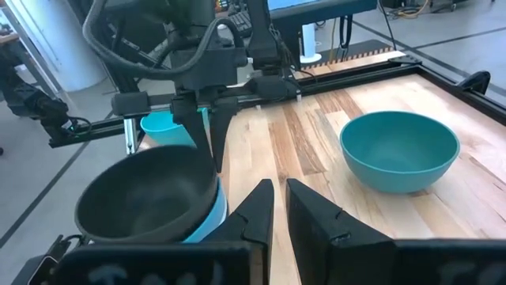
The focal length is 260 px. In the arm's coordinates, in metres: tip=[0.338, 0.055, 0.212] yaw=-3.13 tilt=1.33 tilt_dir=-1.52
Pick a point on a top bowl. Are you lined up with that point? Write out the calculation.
Top bowl: at (401, 147)
Where the gripper would land, going straight down: below the picture
Error right in the picture: about 0.202 m
Error up in the picture: about 0.262 m
Picture right, in the arm's axes = (cos(yaw), sin(yaw)) = (cos(-3.13), sin(-3.13)) = (-1.000, -0.012)
Picture up, in the arm's axes = (-sin(yaw), cos(yaw)) = (0.012, -1.000)
Move = error right * picture right + error up * picture up = 0.202 * (-1.000, -0.012) + 0.262 * (0.012, -1.000) = (-0.199, -0.264) m
New position = tip + move = (0.338, 0.055) + (-0.199, -0.264) = (0.139, -0.209) m
Length of the move = sqrt((-0.199)^2 + (-0.264)^2) = 0.331 m
Lined up (within 0.02 m)? 0.331 >= 0.02, so no
